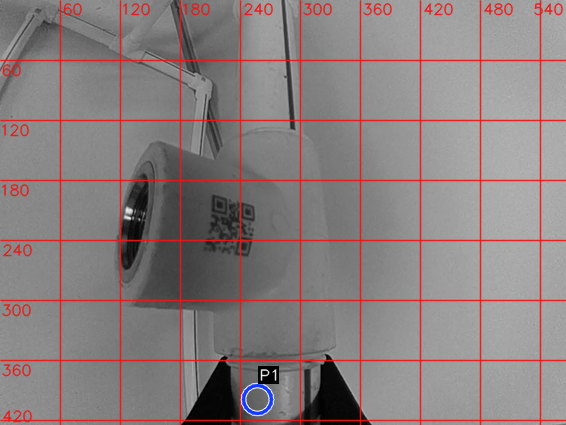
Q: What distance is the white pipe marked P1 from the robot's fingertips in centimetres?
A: ~2.9 cm
